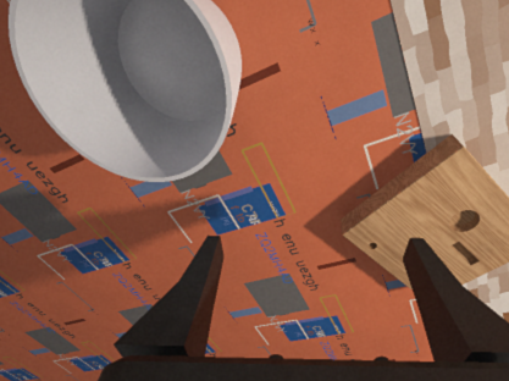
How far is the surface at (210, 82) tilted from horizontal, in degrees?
0 deg
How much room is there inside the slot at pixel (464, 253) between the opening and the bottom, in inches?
0.3 in
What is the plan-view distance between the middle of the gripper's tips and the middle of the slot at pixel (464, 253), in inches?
5.1 in
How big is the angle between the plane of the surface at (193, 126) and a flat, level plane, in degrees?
79 deg
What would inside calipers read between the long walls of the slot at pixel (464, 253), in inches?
0.3 in
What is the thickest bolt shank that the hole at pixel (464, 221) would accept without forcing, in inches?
0.8 in
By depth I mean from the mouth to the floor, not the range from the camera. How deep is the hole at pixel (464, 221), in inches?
0.3 in
